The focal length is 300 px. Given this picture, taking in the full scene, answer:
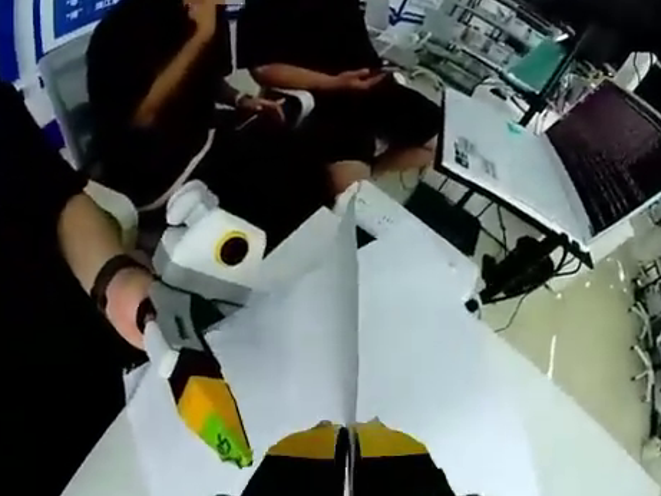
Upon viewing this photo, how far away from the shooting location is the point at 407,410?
32.5 centimetres

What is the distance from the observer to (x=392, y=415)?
0.319 meters

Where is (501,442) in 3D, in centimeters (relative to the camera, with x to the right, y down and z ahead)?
(25.2, 28.0, 32.3)

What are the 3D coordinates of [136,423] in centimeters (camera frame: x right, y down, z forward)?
(-22.1, 18.4, 24.1)

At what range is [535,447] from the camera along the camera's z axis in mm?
326

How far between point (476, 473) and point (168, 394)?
41.1cm

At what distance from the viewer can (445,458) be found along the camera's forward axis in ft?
0.976

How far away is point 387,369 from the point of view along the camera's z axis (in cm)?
34.8

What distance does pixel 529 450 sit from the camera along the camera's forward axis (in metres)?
0.322

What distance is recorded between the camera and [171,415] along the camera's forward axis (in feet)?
0.853

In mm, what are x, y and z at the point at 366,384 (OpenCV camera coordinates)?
(42, 164, 333)

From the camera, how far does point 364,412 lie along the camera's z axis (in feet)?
1.032

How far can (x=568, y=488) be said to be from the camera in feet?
0.940

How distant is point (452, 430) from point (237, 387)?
11.03 inches
